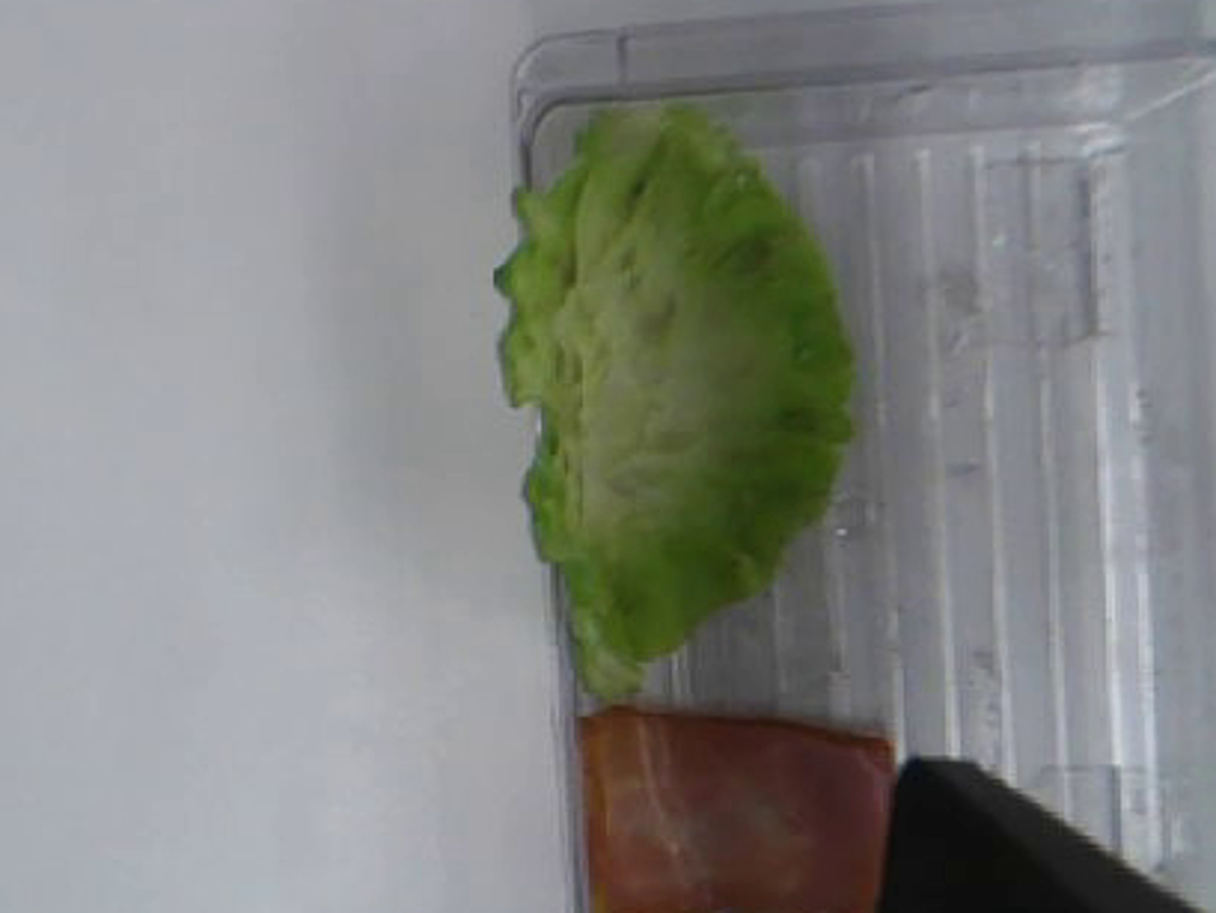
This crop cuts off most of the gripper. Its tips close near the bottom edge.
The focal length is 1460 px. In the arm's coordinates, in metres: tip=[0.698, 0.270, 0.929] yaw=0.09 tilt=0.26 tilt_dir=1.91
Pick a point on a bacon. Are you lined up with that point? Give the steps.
Bacon: at (732, 816)
Going straight down, the gripper lands at: (457, 527)
Gap right in the picture ≈ 0.061 m
Gap up in the picture ≈ -0.059 m
Picture right, in the arm's axes = (cos(yaw), sin(yaw)) = (cos(0.09), sin(0.09)) = (0.996, 0.090)
Picture up, in the arm's axes = (-sin(yaw), cos(yaw)) = (-0.090, 0.996)
Move = gap right × picture right + gap up × picture up = 0.061 × (0.996, 0.090) + (-0.059) × (-0.090, 0.996) = (0.066, -0.053) m
Goal = tip + move = (0.698, 0.270) + (0.066, -0.053) = (0.764, 0.217) m
Length of the move = √(0.066² + (-0.053)²) = 0.085 m
Lined up (within 0.02 m)? 0.085 ≥ 0.02, so no
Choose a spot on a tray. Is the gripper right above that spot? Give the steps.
Tray: at (1196, 429)
Going straight down, the gripper lands at: (457, 527)
Gap right in the picture ≈ 0.154 m
Gap up in the picture ≈ 0.025 m
Picture right, in the arm's axes = (cos(yaw), sin(yaw)) = (cos(0.09), sin(0.09)) = (0.996, 0.090)
Picture up, in the arm's axes = (-sin(yaw), cos(yaw)) = (-0.090, 0.996)
Move = gap right × picture right + gap up × picture up = 0.154 × (0.996, 0.090) + 0.025 × (-0.090, 0.996) = (0.151, 0.039) m
Goal = tip + move = (0.698, 0.270) + (0.151, 0.039) = (0.849, 0.309) m
Length of the move = √(0.151² + 0.039²) = 0.156 m
Lined up (within 0.02 m)? 0.156 ≥ 0.02, so no
